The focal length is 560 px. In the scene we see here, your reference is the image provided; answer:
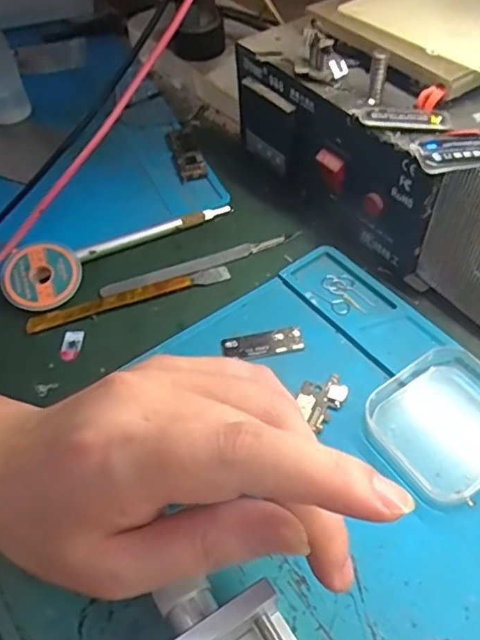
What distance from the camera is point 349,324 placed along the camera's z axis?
0.31 m

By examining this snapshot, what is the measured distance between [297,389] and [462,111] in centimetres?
16.3

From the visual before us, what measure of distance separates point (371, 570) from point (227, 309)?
158 millimetres

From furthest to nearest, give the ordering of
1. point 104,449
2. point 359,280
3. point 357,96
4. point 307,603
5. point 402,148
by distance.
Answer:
point 359,280 > point 357,96 > point 402,148 > point 307,603 > point 104,449

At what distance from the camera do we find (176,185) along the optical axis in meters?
0.40

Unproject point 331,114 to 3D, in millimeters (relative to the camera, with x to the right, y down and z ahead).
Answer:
(49, -109, 301)

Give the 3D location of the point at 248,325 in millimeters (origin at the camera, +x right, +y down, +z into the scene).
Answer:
(5, 3, 314)

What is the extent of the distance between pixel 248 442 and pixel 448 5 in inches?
11.59

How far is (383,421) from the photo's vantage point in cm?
26.8

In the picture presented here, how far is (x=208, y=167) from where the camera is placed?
1.311ft

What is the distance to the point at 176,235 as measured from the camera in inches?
14.21

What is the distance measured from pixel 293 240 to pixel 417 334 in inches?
4.06

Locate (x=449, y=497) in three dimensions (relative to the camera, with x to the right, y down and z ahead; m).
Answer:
(0.093, 0.079, 0.241)

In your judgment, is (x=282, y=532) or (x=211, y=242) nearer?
(x=282, y=532)

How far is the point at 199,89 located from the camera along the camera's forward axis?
1.501 feet

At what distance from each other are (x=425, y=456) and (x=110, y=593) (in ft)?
0.50

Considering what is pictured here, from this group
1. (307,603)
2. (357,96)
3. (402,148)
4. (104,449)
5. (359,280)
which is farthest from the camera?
(359,280)

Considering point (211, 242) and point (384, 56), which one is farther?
point (211, 242)

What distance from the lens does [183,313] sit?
32.8cm

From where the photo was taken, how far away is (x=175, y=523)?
16.8 centimetres

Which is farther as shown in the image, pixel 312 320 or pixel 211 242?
pixel 211 242

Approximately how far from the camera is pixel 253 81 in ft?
1.11

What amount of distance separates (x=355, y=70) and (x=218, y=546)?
0.861 feet
